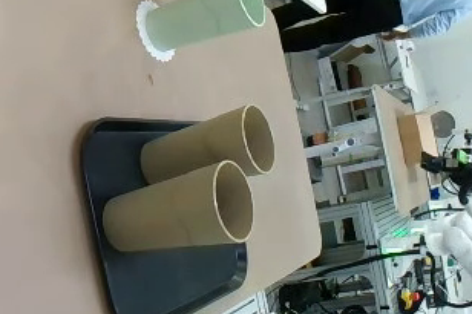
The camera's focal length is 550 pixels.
### Is the tan cup at column 199, row 207 too wide for fingers limited to a 5.3 cm opening?
Yes.

### The mint cup at column 227, row 6 is fixed in place; which horizontal direction should the black tray at column 155, row 287 be shifted to reach it?
right

### In the image, to move the black tray at column 155, row 287 to the mint cup at column 227, row 6, is the direction down or up?
up

### To reach the mint cup at column 227, row 6, which vertical direction in the picture must the tan cup at column 199, row 207 travel?
up

